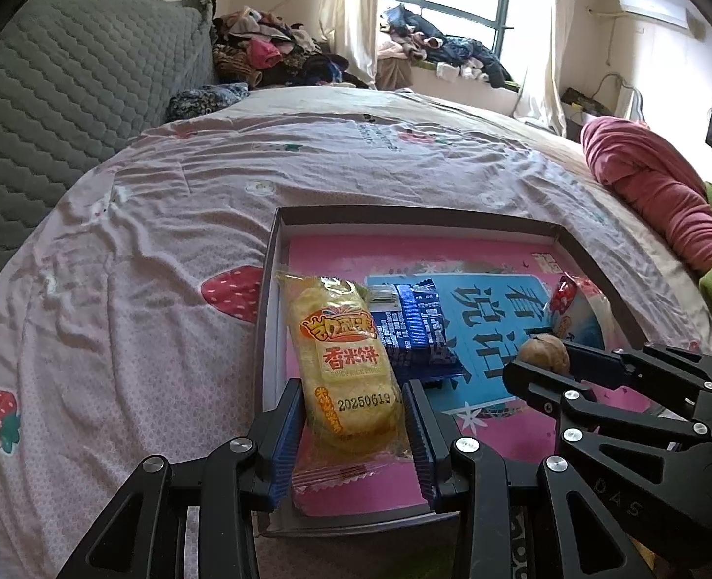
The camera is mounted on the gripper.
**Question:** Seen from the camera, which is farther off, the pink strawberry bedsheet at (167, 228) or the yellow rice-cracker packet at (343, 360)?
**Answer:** That's the pink strawberry bedsheet.

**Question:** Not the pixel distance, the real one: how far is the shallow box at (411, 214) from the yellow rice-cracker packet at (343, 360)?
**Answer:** 18.1 centimetres or so.

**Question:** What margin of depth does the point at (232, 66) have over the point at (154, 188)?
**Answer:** Roughly 74.7 centimetres farther from the camera.

